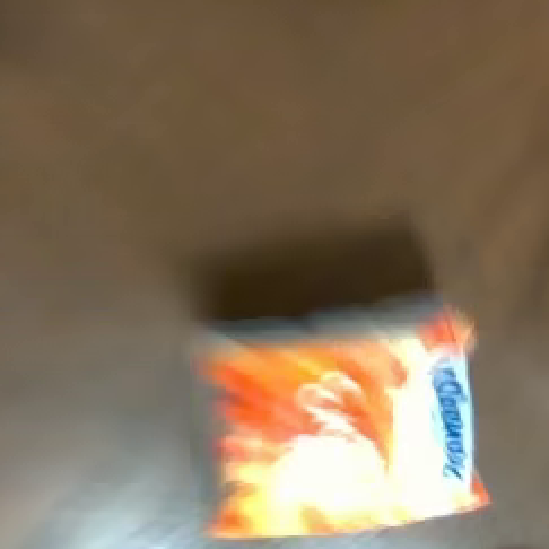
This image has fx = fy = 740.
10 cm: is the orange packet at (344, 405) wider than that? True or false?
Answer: false
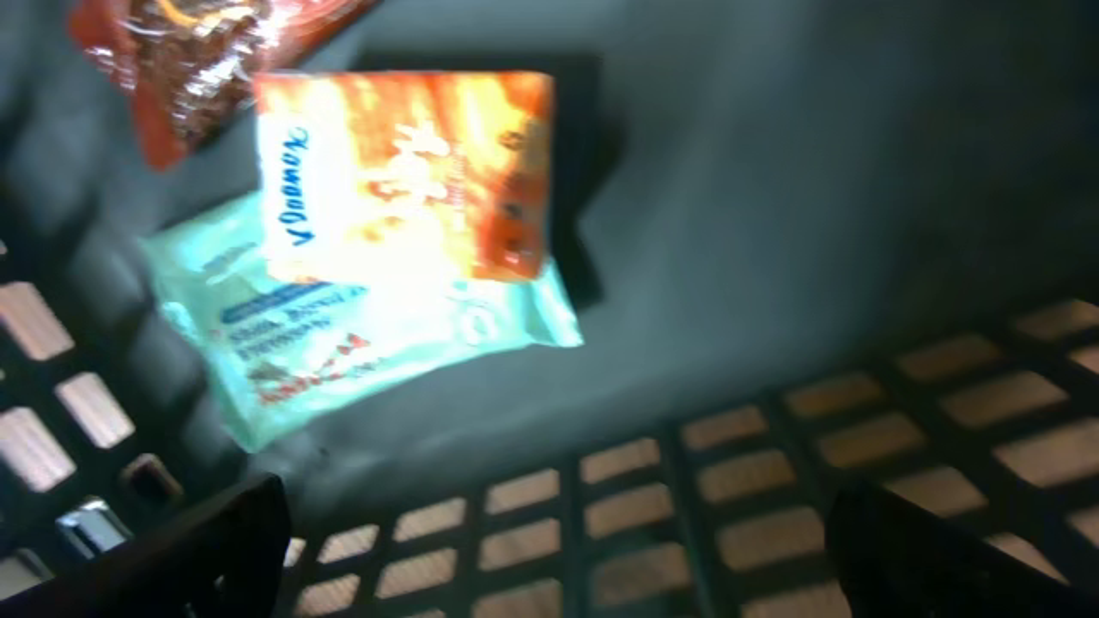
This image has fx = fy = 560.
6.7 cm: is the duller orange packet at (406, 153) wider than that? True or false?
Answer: false
